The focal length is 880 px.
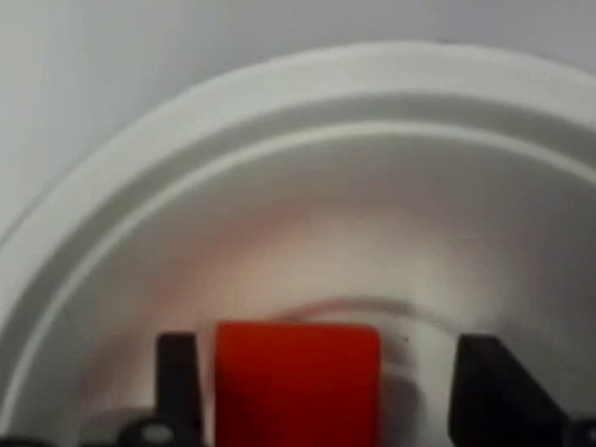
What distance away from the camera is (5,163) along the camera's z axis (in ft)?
0.651

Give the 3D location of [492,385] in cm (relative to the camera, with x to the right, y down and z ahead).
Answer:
(3.2, 2.7, 15.2)

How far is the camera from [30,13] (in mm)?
202

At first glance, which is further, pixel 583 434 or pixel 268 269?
pixel 268 269

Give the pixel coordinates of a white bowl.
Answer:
(398, 72)

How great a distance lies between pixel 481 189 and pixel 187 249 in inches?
2.43

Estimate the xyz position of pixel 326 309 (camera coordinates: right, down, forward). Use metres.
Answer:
(0.006, 0.019, 0.192)

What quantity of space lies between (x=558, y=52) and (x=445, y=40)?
0.024m

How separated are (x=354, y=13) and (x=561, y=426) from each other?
10.8cm

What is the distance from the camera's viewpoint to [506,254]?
193 millimetres

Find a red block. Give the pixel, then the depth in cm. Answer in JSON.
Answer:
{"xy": [298, 405], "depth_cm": 17.2}

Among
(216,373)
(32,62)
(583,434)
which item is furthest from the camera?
(32,62)

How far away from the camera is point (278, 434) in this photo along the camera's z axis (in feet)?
0.561

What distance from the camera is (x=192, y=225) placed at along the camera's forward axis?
18.3 centimetres

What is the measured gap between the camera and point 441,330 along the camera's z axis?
0.633ft

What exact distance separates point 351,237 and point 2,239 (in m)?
0.079

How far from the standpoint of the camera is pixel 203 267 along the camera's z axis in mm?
187

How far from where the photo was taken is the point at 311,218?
190mm
